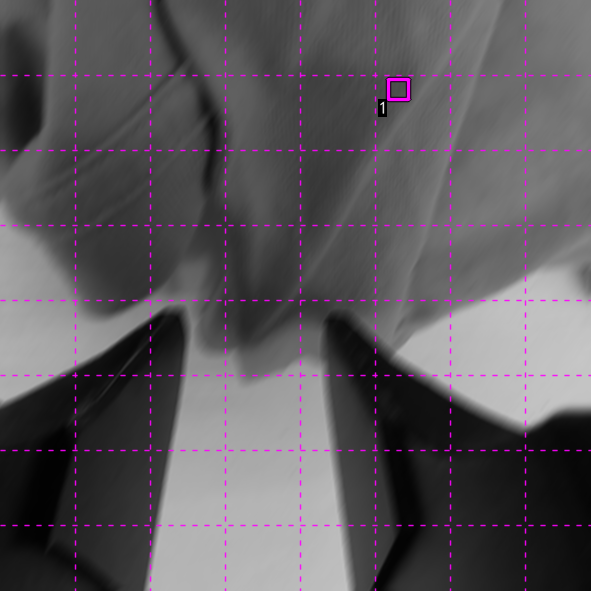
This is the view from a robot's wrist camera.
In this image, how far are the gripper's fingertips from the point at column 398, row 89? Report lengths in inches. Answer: ~2.8 in.
